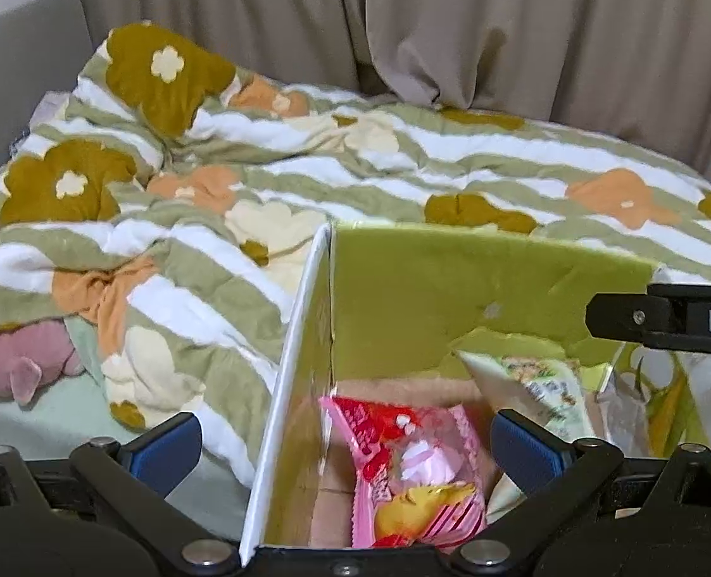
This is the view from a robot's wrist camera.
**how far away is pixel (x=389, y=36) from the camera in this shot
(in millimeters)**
Close to 1090 millimeters.

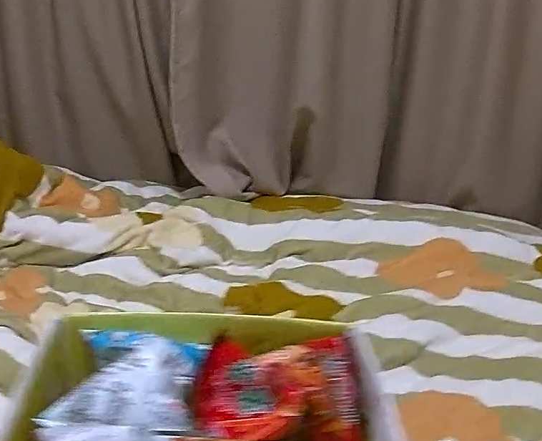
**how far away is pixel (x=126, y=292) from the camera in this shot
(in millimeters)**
Close to 967 millimeters.

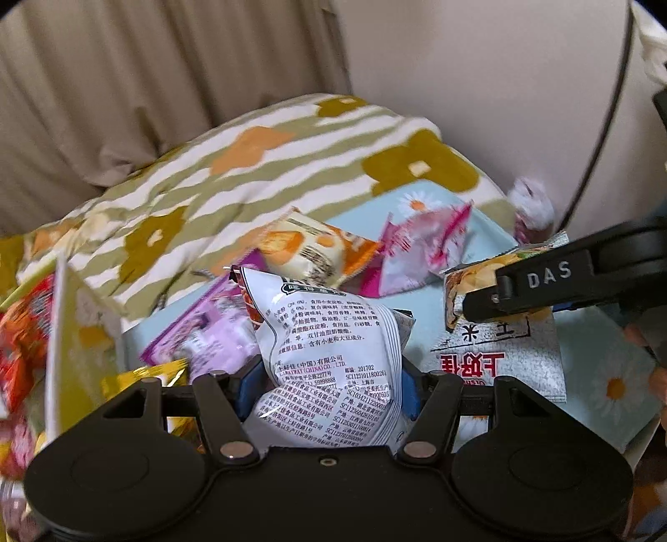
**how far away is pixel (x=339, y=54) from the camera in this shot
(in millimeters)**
Close to 1089 millimeters.

